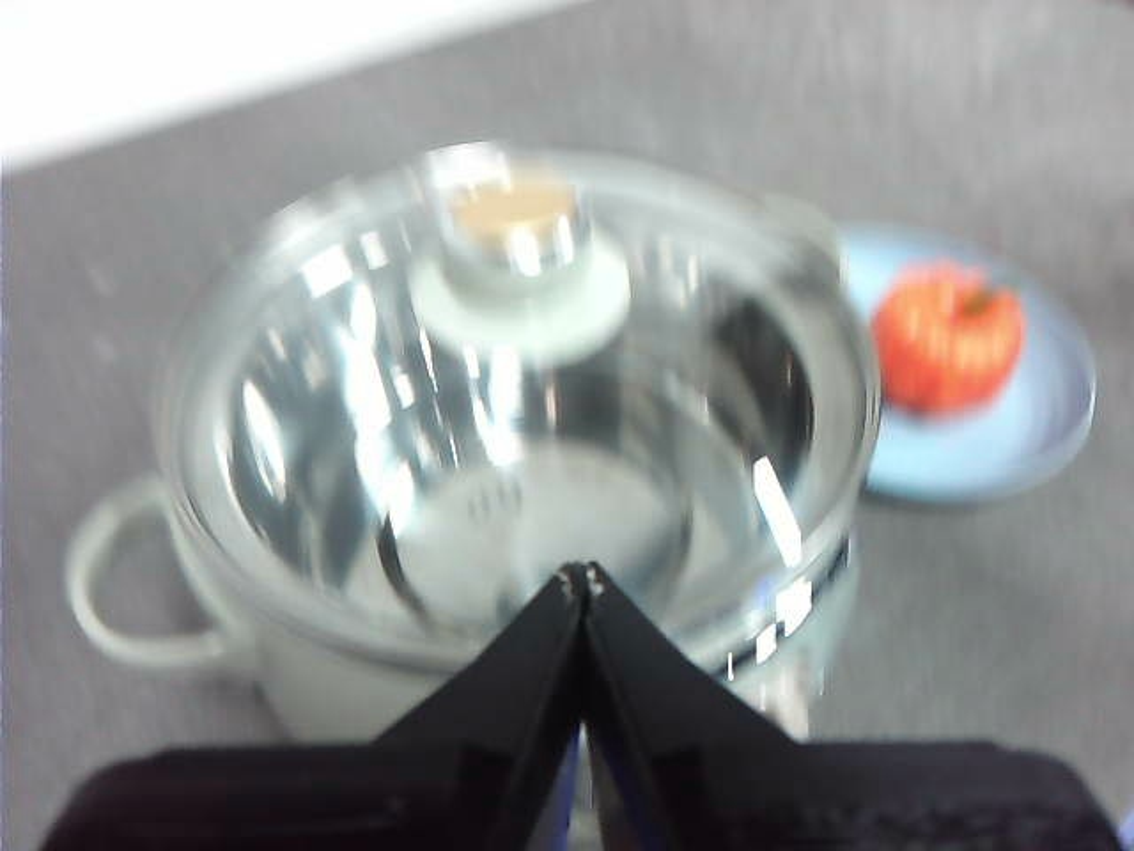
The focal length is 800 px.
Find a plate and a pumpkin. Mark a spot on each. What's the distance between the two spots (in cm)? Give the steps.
Plate: at (1037, 435), depth ≈ 42.2 cm
Pumpkin: at (948, 337), depth ≈ 41.7 cm
Offset in the image plane ≈ 7.0 cm
Depth offset = 42.2 - 41.7 = 0.5 cm
Straight-line distance = √(offset in the image plane² + depth offset²) = √(7.0² + 0.5²) = 7.0 cm
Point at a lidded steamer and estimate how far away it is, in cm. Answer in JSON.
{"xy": [197, 585], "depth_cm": 23.9}
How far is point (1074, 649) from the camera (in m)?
0.353
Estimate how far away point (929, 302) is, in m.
0.432
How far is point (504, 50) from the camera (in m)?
0.750
